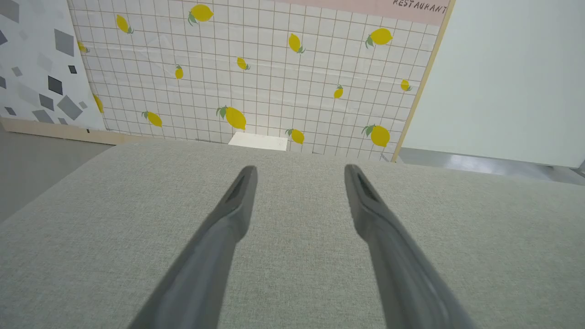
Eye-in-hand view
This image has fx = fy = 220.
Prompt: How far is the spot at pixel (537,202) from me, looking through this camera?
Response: Its depth is about 36 centimeters.

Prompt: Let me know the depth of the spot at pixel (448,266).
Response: Around 23 centimeters.

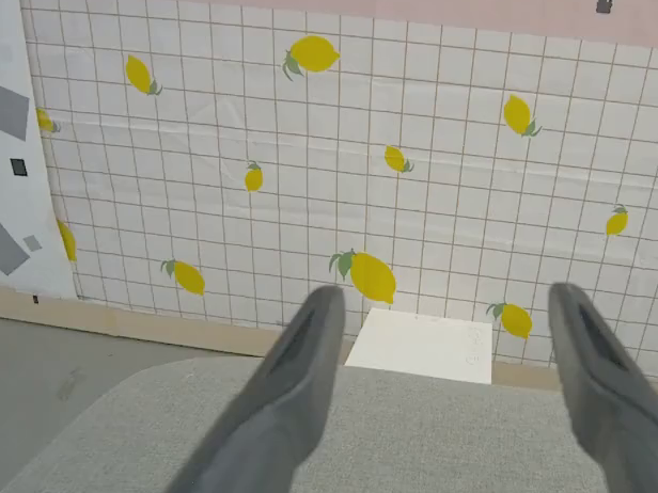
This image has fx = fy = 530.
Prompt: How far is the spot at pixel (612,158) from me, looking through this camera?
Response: Its depth is about 75 centimeters.

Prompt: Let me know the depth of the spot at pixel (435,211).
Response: Around 86 centimeters.

